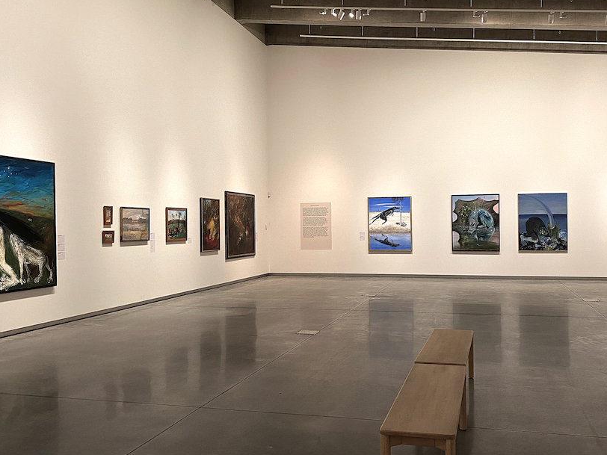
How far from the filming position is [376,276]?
22322 mm

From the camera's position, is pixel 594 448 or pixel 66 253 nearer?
pixel 594 448

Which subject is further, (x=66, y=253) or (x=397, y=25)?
(x=397, y=25)

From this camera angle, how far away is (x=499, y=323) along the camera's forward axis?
11750mm

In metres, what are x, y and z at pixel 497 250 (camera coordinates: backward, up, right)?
(-21.24, -0.83, 6.91)

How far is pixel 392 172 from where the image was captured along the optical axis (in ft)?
73.5

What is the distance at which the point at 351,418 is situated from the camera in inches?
236

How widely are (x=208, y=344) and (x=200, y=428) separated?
13.7 feet

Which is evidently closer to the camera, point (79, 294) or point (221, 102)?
point (79, 294)

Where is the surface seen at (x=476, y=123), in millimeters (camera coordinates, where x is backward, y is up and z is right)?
(-21601, 3754, 6258)

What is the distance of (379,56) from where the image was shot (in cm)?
2257

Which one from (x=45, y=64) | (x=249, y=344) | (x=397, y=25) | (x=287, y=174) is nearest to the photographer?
(x=249, y=344)

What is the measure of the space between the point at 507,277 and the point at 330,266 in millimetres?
6488

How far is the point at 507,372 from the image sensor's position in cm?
779

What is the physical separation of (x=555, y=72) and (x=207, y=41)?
12.1m

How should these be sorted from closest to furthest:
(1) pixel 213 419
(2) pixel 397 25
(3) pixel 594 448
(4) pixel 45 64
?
(3) pixel 594 448 < (1) pixel 213 419 < (4) pixel 45 64 < (2) pixel 397 25

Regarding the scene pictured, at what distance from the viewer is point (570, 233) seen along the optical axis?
20.7 metres

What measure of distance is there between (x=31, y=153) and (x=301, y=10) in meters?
11.2

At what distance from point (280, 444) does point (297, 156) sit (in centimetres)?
1863

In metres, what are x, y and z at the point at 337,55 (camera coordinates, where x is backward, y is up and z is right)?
(-22.91, 6.55, 1.30)

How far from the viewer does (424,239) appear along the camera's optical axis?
22.0 metres

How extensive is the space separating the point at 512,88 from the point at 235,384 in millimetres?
17626

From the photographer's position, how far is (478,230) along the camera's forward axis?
2140 cm
